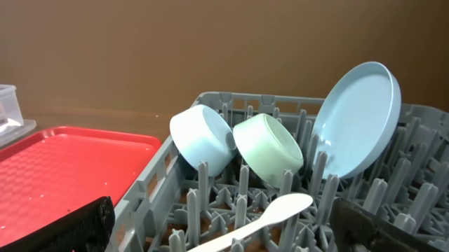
* **camera range to the tray at (71,165):** 42.3 cm
* **the tray at (71,165) lateral side:** left
